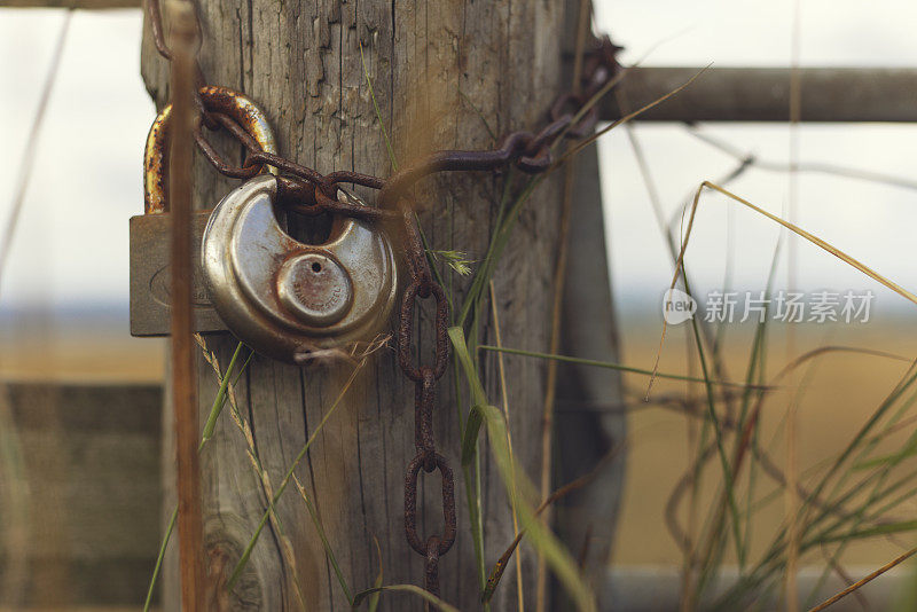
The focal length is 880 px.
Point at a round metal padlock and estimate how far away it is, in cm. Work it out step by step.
Location: (295, 277)
Opposite edges: (203, 241), (389, 312)
Apparent span = sqrt((389 - 203)^2 + (312 - 241)^2) = 199 px
Physical span ≈ 6.9 cm
Depth = focal length * physical span / apparent span = 880 * 6.9 / 199 = 30.5 cm
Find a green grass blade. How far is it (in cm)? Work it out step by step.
Location: (285, 481)
Opposite edges: (226, 587), (363, 360)
Apparent span = sqrt((363 - 226)^2 + (587 - 360)^2) = 265 px
Physical span ≈ 9.0 cm
Depth = focal length * physical span / apparent span = 880 * 9.0 / 265 = 29.9 cm
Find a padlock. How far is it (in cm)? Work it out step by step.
Location: (158, 221)
Opposite edges: (142, 334), (218, 88)
Apparent span = sqrt((218 - 142)^2 + (334 - 88)^2) = 257 px
Physical span ≈ 9.7 cm
Depth = focal length * physical span / apparent span = 880 * 9.7 / 257 = 33.2 cm
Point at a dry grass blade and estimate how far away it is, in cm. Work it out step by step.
Location: (537, 514)
Opposite edges: (481, 599), (621, 445)
Apparent span = sqrt((621 - 481)^2 + (599 - 445)^2) = 208 px
Physical span ≈ 7.0 cm
Depth = focal length * physical span / apparent span = 880 * 7.0 / 208 = 29.6 cm
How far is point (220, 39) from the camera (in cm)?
33.7
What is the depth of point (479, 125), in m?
0.347
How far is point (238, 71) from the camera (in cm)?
33.6
